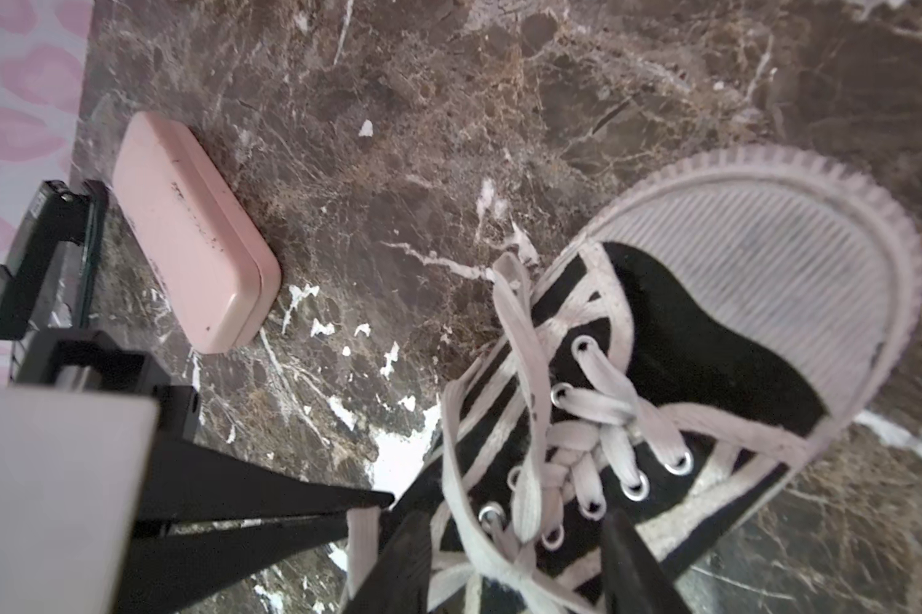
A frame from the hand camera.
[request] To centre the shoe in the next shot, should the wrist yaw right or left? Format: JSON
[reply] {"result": "right"}
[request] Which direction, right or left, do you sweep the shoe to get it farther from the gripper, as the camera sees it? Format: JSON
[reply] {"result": "right"}
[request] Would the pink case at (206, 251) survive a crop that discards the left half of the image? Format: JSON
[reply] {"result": "no"}
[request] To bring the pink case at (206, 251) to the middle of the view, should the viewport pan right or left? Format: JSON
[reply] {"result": "left"}
